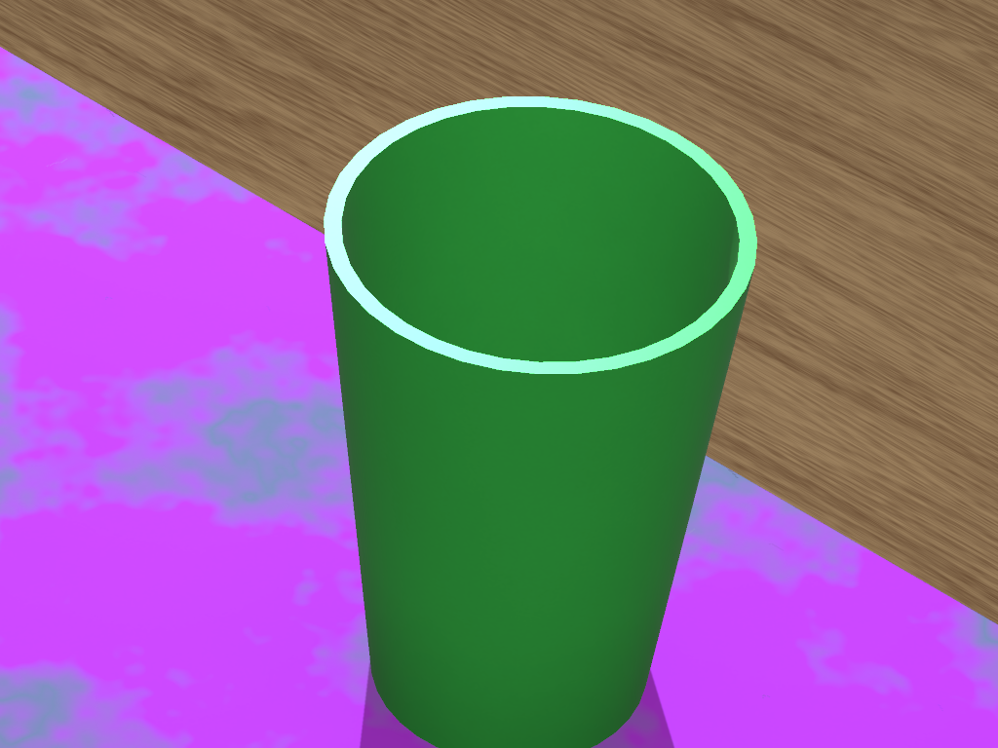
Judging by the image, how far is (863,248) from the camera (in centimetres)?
212.5

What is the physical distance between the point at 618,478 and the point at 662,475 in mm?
11

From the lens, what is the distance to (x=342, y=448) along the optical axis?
850 mm

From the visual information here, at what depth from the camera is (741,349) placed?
206.4 centimetres

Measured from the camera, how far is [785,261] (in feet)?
6.94

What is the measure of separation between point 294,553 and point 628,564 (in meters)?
0.10

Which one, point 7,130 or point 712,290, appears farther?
point 7,130

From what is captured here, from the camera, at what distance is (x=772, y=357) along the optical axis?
2.06 m

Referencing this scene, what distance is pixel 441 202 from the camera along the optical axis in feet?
2.52

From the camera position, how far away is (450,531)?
74.4 cm

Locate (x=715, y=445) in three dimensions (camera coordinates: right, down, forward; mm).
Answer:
(101, 33, 2012)

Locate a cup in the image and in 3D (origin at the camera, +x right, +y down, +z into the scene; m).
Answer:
[525, 460], at (0.005, 0.015, 0.726)

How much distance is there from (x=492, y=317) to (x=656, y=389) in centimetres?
7.4

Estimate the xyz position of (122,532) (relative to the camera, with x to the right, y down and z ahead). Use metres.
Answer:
(-0.072, 0.030, 0.829)

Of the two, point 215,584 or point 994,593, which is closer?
point 215,584

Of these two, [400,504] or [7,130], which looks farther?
[7,130]

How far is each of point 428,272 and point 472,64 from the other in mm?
1451

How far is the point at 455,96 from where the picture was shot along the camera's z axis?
219.9 centimetres
